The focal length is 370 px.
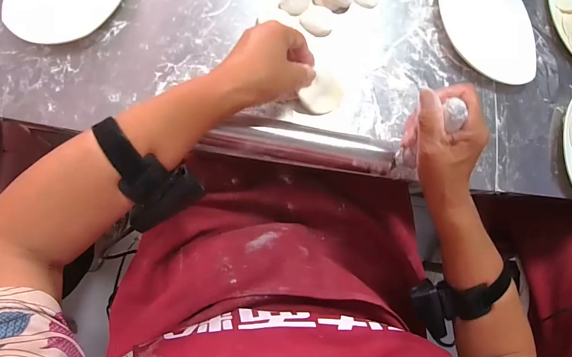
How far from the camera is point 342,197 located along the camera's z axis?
43.2 centimetres

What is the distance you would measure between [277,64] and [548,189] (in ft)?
1.421

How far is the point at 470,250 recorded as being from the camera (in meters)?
0.321

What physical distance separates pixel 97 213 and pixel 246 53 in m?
0.175

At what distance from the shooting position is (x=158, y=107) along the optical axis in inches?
9.66

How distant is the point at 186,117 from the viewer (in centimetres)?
25.9

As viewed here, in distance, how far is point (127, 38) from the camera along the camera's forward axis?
367 millimetres

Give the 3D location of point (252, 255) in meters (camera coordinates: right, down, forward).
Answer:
(-0.033, 0.078, 0.361)

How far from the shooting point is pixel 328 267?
356 millimetres

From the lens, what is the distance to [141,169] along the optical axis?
250mm

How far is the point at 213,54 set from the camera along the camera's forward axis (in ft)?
1.240

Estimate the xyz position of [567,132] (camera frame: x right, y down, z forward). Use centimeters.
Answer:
(43.8, -5.5, 43.6)

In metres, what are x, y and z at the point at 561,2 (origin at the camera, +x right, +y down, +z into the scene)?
(0.519, -0.297, 0.468)

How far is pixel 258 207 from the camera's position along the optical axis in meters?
0.422

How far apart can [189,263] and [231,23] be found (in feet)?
0.890

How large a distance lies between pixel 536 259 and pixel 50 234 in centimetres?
74.0

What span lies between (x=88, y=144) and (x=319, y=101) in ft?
0.788

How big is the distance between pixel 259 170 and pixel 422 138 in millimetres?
199
